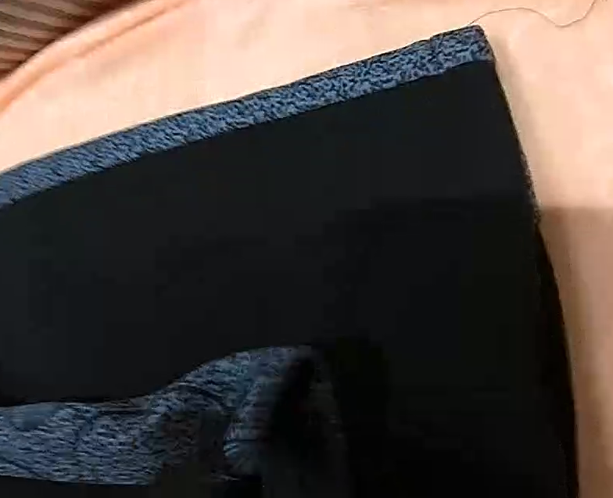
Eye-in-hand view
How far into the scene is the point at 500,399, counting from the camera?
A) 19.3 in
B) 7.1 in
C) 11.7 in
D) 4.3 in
D) 4.3 in
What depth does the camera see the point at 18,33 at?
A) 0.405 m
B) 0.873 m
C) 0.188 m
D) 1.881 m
C) 0.188 m
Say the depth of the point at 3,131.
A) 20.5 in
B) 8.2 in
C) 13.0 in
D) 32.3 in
B) 8.2 in
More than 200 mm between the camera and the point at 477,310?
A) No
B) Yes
A) No
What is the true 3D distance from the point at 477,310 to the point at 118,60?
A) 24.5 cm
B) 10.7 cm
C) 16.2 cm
C) 16.2 cm
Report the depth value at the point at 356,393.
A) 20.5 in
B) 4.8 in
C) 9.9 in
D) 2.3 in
B) 4.8 in
